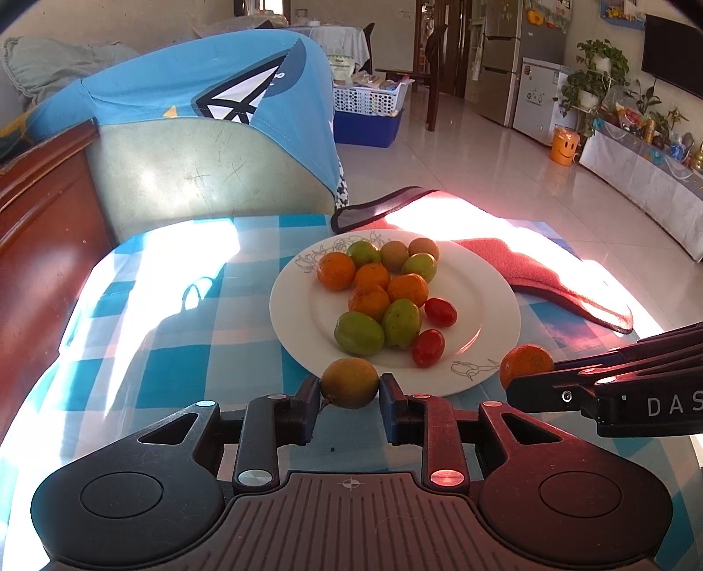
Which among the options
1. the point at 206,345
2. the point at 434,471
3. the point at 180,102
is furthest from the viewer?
the point at 180,102

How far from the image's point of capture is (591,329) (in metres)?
0.26

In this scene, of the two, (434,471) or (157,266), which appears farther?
(157,266)

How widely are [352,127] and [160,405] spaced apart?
1.75 m

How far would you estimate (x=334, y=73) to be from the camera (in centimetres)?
139.2

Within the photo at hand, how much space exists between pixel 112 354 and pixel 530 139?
307.3 centimetres

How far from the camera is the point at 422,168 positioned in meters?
1.45

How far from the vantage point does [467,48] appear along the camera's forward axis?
10.223ft

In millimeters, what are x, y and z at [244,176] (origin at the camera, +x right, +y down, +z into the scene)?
(-129, -150, 355)

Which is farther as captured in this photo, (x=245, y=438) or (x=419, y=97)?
(x=419, y=97)

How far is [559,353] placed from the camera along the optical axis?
0.23m

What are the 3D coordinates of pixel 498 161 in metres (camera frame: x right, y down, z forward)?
(0.860, -0.838, 1.673)

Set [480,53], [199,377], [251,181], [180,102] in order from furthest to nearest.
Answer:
[480,53] > [251,181] > [180,102] > [199,377]

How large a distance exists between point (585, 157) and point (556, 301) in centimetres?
235.7

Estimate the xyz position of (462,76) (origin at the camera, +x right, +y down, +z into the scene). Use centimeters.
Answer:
(142.0, -292.9, 331.7)

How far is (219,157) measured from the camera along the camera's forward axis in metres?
0.33

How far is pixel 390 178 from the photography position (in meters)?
1.33

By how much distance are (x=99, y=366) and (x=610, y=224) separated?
191.9 centimetres

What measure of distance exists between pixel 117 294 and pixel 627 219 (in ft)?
7.15

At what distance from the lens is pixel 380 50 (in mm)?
3380

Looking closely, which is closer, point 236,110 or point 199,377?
point 199,377

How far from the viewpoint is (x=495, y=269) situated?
29.0cm

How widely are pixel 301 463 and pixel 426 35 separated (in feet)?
16.61
